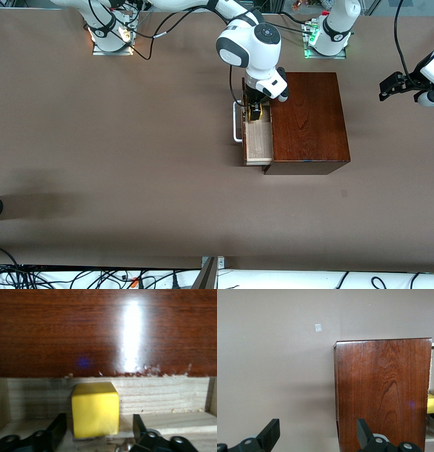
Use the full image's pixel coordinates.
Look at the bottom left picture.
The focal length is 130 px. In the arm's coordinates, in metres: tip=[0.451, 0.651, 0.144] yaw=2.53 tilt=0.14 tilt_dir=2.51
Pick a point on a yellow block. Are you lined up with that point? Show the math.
Yellow block: at (95, 409)
Going straight down, the gripper lands at: (100, 418)
Gap right in the picture ~ -0.006 m
Gap up in the picture ~ 0.024 m
Picture right, in the arm's axes = (cos(yaw), sin(yaw)) = (cos(2.53), sin(2.53)) = (-0.819, 0.574)
Picture up, in the arm's axes = (-sin(yaw), cos(yaw)) = (-0.574, -0.819)
Move = gap right * picture right + gap up * picture up = -0.006 * (-0.819, 0.574) + 0.024 * (-0.574, -0.819) = (-0.009, -0.023) m
New position = tip + move = (0.451, 0.651) + (-0.009, -0.023) = (0.442, 0.628) m
Length of the move = sqrt((-0.009)**2 + (-0.023)**2) = 0.025 m
Lined up (within 0.02 m)? 0.025 >= 0.02, so no
